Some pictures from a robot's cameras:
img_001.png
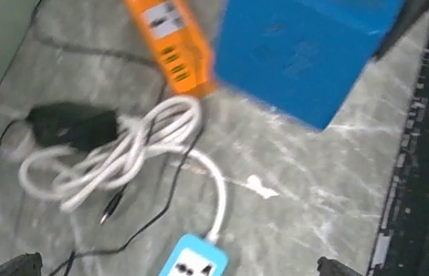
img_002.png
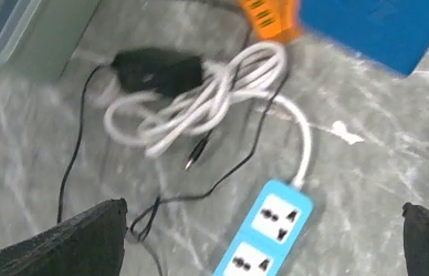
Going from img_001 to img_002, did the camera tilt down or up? down
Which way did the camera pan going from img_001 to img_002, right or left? left
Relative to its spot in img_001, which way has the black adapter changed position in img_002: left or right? right
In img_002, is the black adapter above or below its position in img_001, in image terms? above
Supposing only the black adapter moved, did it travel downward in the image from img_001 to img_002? no
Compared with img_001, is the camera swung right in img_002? no
